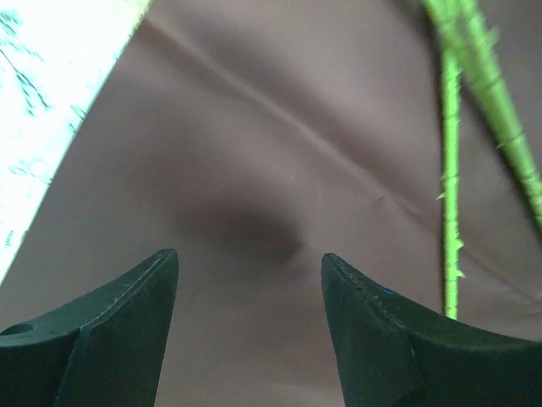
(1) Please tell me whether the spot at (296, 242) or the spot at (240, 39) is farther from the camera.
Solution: Probably the spot at (296, 242).
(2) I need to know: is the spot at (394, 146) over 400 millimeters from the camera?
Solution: no
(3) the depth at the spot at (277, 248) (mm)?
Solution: It's about 181 millimeters away.
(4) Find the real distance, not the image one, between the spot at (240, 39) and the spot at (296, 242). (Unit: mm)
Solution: approx 91 millimeters
